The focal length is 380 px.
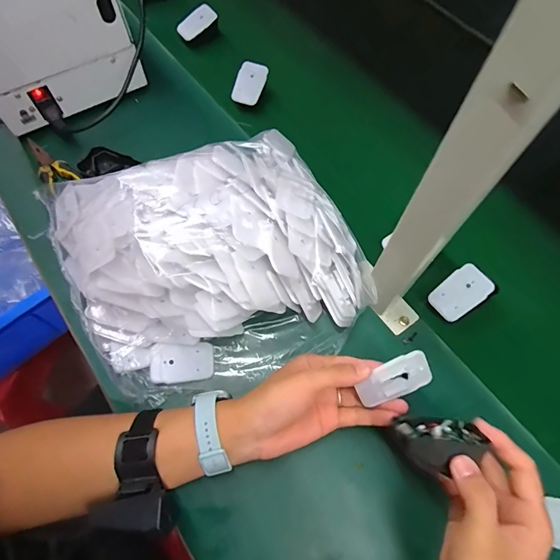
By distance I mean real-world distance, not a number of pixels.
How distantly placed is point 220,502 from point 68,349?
478mm

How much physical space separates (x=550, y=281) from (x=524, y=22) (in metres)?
0.603

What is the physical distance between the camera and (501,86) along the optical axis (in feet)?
0.639

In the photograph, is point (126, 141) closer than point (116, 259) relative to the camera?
No

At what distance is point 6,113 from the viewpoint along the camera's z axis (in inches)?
20.24

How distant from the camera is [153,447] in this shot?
1.089 ft

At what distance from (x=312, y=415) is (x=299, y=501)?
9.5 cm

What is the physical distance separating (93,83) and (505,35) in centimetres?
54.9

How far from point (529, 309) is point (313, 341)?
456 mm

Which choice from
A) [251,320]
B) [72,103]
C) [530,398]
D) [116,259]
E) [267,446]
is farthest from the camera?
[530,398]

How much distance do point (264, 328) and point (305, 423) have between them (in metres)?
0.124

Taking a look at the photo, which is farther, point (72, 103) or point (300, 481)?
point (72, 103)

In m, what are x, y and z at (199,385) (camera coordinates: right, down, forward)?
(-0.090, 0.117, 0.419)

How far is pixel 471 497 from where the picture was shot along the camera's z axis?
0.268 m

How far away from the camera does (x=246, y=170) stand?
1.440 feet

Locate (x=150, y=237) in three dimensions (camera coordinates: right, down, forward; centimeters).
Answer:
(-13.0, -4.3, 38.1)

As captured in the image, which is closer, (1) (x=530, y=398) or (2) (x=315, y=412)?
(2) (x=315, y=412)

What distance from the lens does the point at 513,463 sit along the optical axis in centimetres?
28.9

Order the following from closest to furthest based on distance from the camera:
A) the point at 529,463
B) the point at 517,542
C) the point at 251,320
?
the point at 517,542 < the point at 529,463 < the point at 251,320

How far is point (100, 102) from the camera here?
0.568 m

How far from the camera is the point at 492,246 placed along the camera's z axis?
2.315ft

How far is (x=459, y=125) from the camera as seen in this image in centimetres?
22.8

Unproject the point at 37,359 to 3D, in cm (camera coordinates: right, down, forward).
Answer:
(-43.9, 14.4, 68.3)
